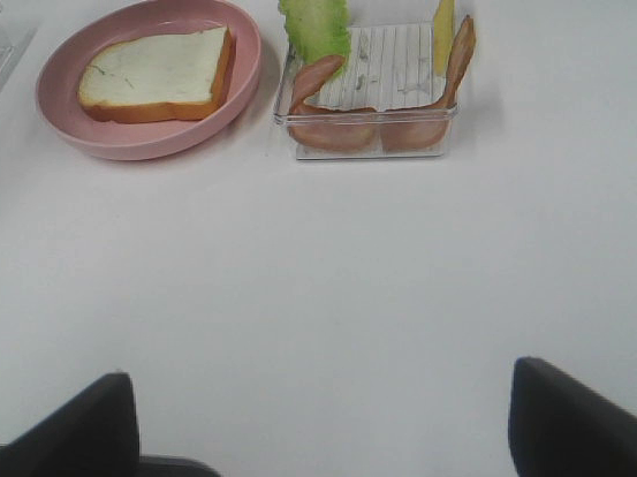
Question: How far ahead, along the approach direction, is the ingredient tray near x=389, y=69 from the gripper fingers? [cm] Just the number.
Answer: 42.2

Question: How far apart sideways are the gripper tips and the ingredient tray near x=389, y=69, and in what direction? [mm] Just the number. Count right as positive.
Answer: +74

